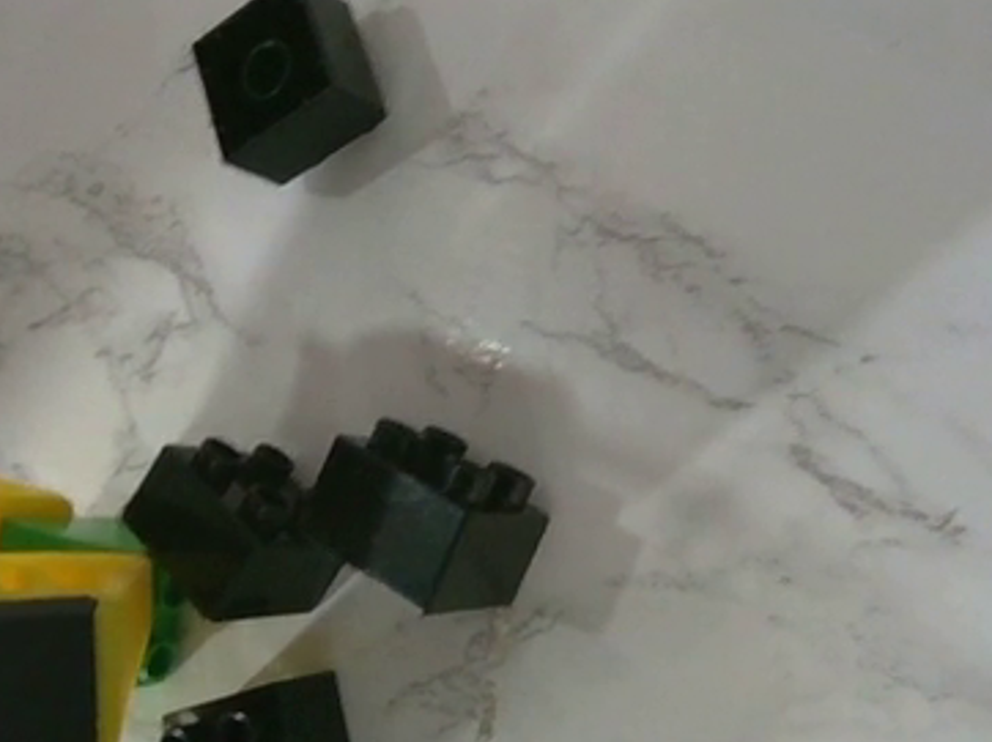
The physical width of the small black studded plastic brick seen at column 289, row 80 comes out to 3.6 cm.
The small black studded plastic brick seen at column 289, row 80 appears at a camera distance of 22.1 cm.
